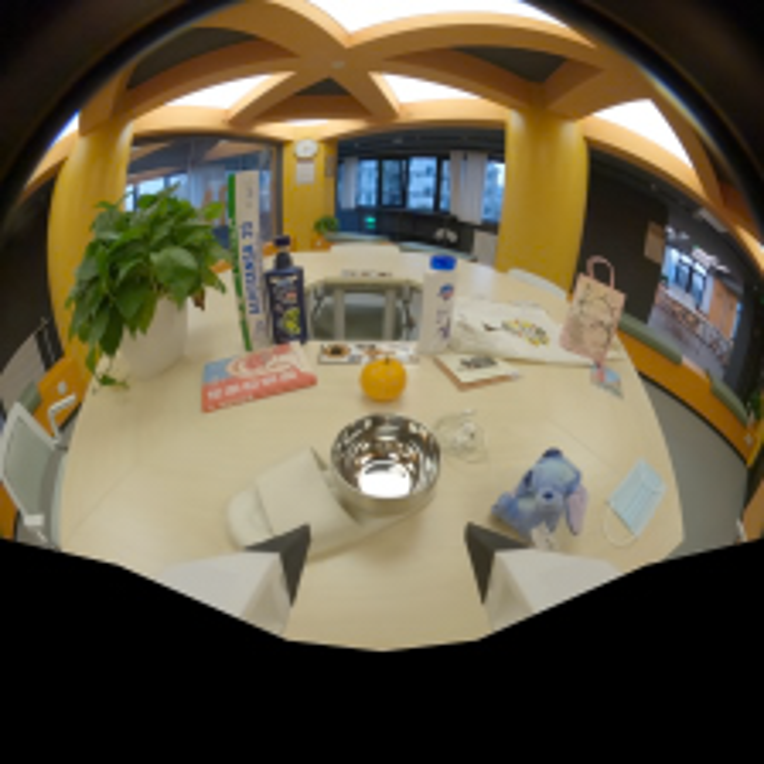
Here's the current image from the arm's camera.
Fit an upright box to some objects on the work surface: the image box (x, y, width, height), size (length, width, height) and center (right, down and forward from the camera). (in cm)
- blue plush toy: [491, 450, 96, 89], [9.8, 9.1, 7.9], [18.9, 13.8, 27.6] cm

